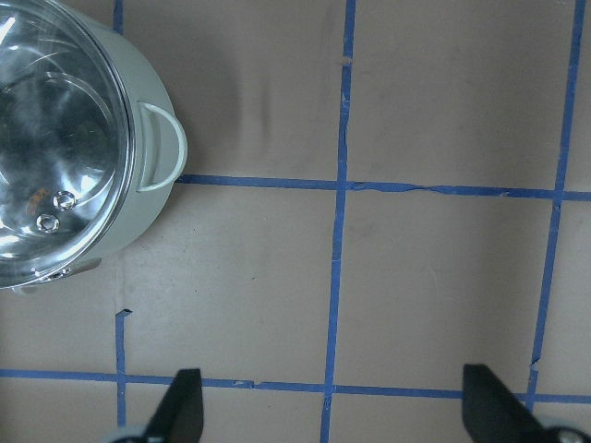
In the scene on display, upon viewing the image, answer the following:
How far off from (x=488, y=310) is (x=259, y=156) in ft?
1.02

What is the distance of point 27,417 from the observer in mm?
516

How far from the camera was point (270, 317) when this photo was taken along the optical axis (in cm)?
49.1

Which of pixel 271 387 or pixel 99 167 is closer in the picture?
pixel 99 167

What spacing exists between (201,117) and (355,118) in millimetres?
164

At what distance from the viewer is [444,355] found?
1.621 ft

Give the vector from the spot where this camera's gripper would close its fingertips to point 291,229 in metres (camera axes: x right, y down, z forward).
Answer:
(-0.019, -0.049, 0.316)

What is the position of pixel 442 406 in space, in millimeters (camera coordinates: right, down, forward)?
(170, 217, 503)

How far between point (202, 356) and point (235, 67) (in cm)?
32.6

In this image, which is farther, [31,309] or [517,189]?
[31,309]

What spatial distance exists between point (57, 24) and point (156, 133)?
10.8 cm

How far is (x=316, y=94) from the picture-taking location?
17.91 inches

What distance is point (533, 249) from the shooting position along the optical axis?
47.4 cm

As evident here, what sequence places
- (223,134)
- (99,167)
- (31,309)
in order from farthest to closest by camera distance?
(31,309), (223,134), (99,167)

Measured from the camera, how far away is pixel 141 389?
50.8 cm

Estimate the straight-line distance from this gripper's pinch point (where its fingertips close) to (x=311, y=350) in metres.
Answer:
0.35

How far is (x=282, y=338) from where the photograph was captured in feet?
1.62

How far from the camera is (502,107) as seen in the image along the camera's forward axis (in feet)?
1.48

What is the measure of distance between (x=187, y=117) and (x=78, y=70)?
0.11 meters

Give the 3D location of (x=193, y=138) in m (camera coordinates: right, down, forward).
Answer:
(-0.112, -0.089, 0.464)

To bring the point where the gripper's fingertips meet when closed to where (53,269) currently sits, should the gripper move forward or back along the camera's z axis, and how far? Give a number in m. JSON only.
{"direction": "forward", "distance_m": 0.192}

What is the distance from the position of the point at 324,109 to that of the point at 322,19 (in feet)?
0.30

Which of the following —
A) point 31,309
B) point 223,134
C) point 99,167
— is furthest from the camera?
point 31,309

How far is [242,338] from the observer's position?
0.50 metres

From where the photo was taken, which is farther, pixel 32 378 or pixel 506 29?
pixel 32 378

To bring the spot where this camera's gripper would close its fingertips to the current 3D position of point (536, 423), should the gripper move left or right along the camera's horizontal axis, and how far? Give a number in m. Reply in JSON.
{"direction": "right", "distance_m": 0.051}

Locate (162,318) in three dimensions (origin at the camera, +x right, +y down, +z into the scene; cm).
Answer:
(-15.5, 11.2, 49.4)
